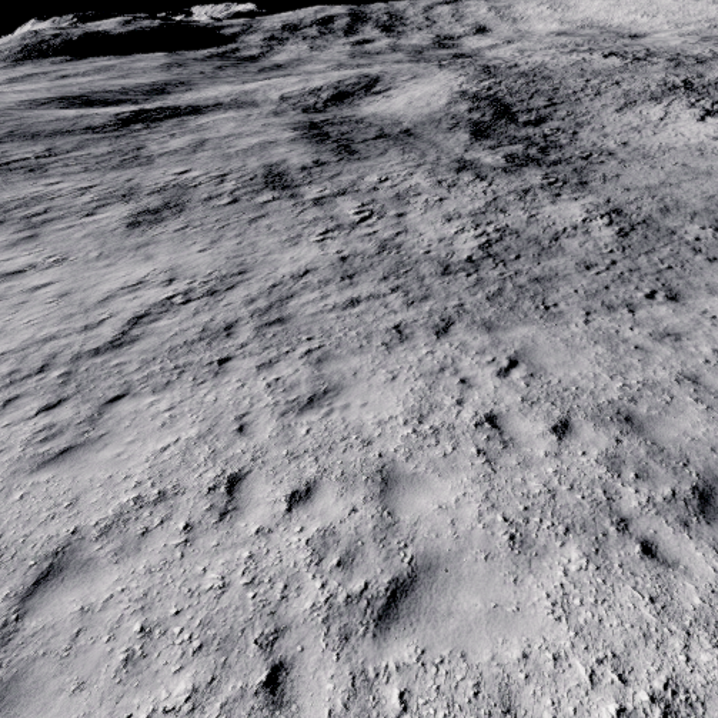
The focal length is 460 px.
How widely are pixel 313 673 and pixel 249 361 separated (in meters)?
6.75

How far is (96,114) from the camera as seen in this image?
48.5 m

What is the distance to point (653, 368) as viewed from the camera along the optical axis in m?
8.83

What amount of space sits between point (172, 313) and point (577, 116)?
1662 inches

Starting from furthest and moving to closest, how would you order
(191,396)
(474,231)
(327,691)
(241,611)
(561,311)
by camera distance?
(474,231) > (561,311) > (191,396) > (241,611) > (327,691)

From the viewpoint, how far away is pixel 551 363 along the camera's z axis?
30.0 ft

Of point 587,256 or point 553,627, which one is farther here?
point 587,256

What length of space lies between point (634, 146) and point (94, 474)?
1505 inches

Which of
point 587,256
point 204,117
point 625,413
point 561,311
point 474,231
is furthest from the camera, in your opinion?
point 204,117

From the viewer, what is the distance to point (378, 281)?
14.0 meters

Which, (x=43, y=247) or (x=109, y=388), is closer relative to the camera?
(x=109, y=388)

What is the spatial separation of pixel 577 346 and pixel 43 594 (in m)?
9.92

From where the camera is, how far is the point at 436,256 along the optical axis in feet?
52.2

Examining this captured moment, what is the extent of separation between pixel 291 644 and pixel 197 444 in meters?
3.81

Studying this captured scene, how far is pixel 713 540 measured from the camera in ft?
16.8

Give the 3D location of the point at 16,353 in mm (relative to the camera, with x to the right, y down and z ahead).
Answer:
(-8299, -138, 10986)

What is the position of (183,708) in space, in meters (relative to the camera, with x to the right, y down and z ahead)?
(-1.49, 2.97, 3.83)

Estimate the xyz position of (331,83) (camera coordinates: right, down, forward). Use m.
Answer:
(-3.66, -36.67, 61.19)

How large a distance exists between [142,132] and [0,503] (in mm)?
45041

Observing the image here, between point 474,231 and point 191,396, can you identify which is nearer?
point 191,396

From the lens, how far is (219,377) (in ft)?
30.6

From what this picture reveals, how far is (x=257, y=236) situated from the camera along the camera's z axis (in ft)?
61.9

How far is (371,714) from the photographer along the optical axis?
3.70 meters
